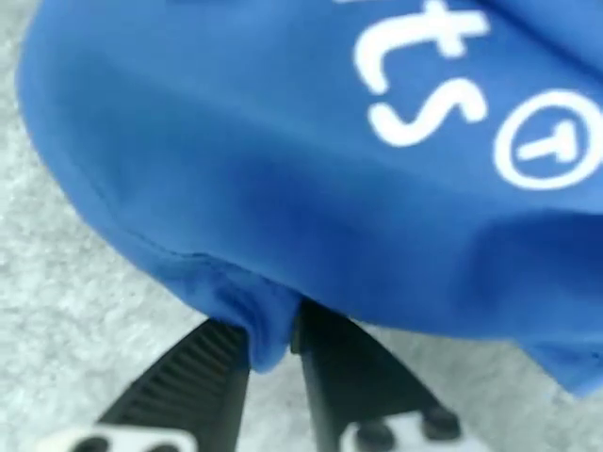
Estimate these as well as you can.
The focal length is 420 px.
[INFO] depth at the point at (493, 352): 13 cm
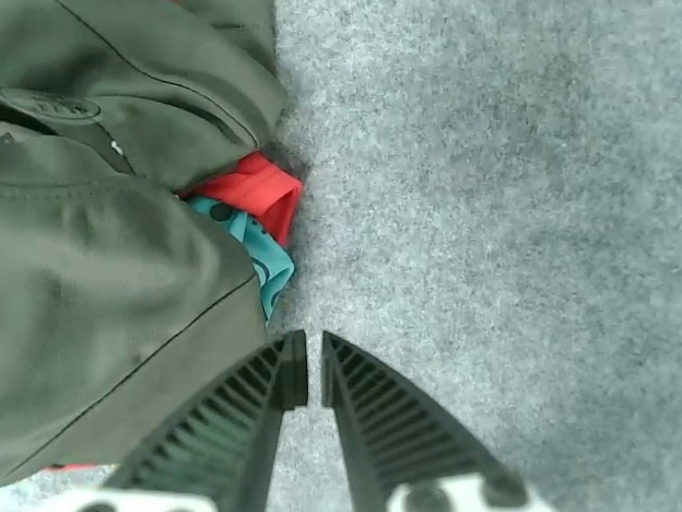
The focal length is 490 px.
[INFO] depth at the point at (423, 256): 25 cm
